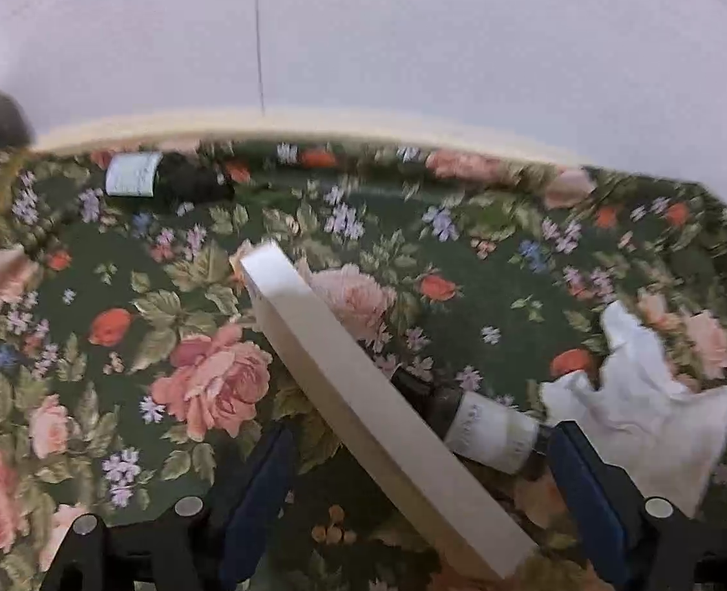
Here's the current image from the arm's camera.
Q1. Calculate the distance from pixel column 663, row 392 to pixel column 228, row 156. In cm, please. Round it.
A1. 29 cm

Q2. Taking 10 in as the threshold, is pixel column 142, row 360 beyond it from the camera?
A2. No

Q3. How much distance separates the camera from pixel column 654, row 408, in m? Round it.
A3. 0.16 m

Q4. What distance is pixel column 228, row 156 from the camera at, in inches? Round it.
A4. 9 in

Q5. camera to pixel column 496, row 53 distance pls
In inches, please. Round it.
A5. 7 in

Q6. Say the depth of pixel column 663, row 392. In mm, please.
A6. 164 mm

